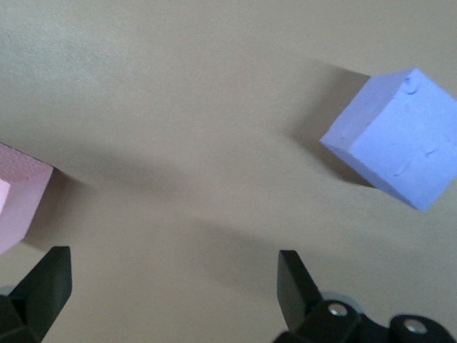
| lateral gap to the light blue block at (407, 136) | right by 132mm |
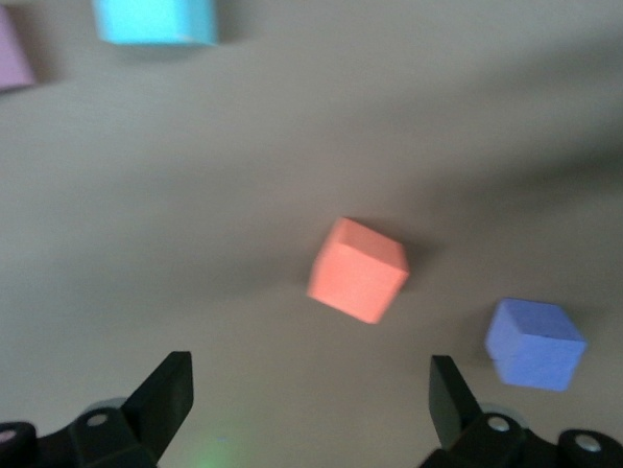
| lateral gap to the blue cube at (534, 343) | right by 188mm |
